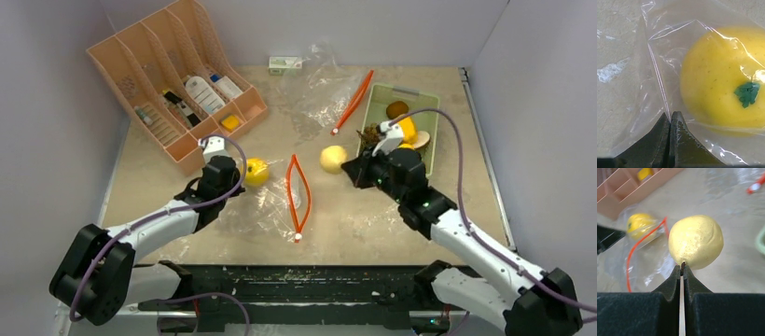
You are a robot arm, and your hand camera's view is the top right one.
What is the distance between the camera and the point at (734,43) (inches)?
Roughly 5.5 in.

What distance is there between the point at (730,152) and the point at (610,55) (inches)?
Roughly 5.3 in.

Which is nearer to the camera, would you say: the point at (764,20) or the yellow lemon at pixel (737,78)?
The yellow lemon at pixel (737,78).

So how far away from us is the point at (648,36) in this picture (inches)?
Roughly 7.8 in.

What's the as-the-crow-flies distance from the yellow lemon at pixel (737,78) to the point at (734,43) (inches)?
Roughly 0.9 in.

